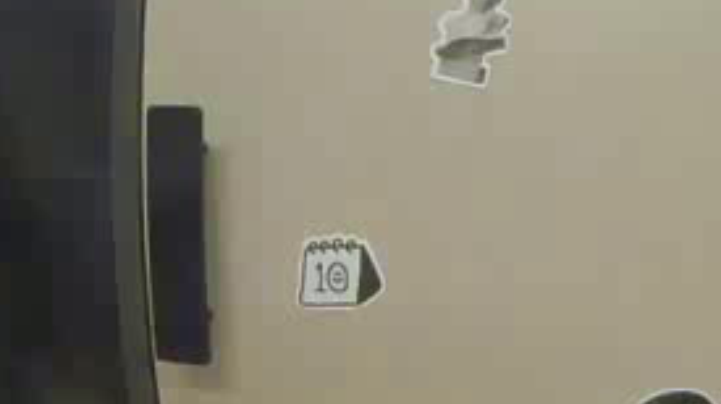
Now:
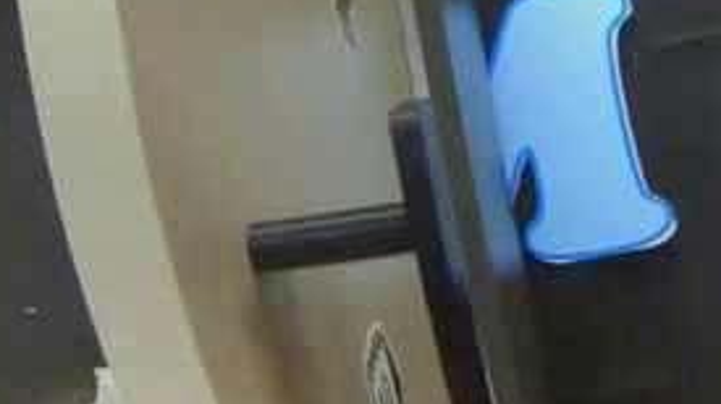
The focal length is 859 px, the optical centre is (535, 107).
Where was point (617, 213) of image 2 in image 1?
out of view
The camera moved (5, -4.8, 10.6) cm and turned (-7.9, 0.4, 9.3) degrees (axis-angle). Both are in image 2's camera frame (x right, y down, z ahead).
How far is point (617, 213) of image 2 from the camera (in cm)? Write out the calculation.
Match in image 1: out of view, so can't triangulate
Depth by eye ~ 80.7 cm
